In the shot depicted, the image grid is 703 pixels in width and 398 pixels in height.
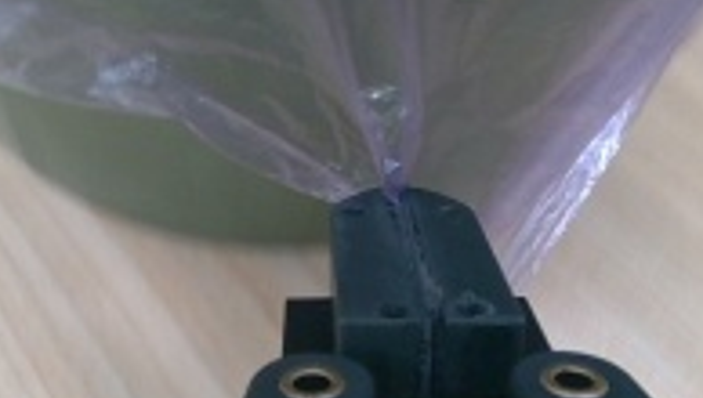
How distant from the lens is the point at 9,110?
160mm

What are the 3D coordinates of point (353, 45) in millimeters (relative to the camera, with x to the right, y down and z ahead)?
(0, -20, 102)

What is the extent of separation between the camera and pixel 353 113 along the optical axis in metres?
0.11

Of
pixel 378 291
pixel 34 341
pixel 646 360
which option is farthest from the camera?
pixel 646 360

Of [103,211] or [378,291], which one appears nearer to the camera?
[378,291]

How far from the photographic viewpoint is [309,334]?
0.09 metres

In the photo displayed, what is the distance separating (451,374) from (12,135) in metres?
0.12

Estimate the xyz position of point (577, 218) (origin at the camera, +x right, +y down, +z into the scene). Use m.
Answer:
(0.053, 0.005, 0.187)

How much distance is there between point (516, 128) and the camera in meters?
0.14

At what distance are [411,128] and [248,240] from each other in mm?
61

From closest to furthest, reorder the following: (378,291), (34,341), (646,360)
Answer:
1. (378,291)
2. (34,341)
3. (646,360)

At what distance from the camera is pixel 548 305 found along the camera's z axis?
0.561 feet

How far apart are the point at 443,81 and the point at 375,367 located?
0.05m

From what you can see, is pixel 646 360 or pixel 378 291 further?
pixel 646 360

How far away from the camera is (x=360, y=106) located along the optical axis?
0.11 meters

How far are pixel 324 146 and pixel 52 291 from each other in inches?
2.67

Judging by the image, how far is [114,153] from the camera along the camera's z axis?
15.3cm

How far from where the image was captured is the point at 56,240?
0.527 ft

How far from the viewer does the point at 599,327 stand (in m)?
0.17

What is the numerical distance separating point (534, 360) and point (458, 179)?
0.07 metres

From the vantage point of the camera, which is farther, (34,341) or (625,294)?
(625,294)

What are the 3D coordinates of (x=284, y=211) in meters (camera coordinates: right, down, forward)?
(-0.014, 0.003, 0.161)

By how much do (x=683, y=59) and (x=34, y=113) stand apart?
0.18 metres
